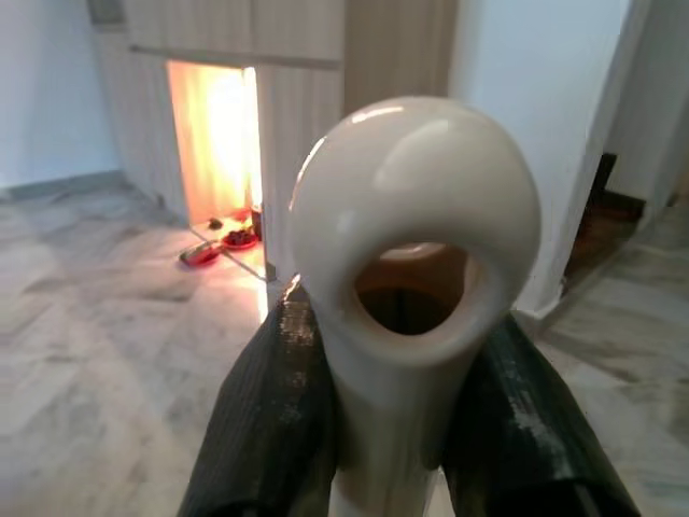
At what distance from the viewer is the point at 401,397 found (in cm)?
6.1

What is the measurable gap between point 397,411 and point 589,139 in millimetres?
1236

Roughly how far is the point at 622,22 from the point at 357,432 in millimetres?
1232

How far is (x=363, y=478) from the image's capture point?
0.08 metres

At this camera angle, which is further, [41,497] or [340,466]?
[41,497]

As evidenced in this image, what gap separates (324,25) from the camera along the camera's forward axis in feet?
3.37

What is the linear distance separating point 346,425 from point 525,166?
4.8 centimetres

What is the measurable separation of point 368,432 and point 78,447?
1.16 meters

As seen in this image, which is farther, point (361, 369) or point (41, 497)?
point (41, 497)

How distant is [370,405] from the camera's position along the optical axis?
63 millimetres

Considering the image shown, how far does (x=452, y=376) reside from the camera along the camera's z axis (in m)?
0.06

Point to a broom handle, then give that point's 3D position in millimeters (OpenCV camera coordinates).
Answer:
[415, 259], at (9, 0, 63)

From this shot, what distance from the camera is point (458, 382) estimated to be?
0.208ft

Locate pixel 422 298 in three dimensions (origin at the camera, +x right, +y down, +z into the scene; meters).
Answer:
(0.011, 0.006, 0.065)

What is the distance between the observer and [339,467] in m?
0.08

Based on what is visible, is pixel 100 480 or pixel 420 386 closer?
pixel 420 386

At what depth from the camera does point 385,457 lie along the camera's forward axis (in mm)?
71

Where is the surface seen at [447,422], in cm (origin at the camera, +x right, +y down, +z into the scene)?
(1.6, 2.7, 7.1)
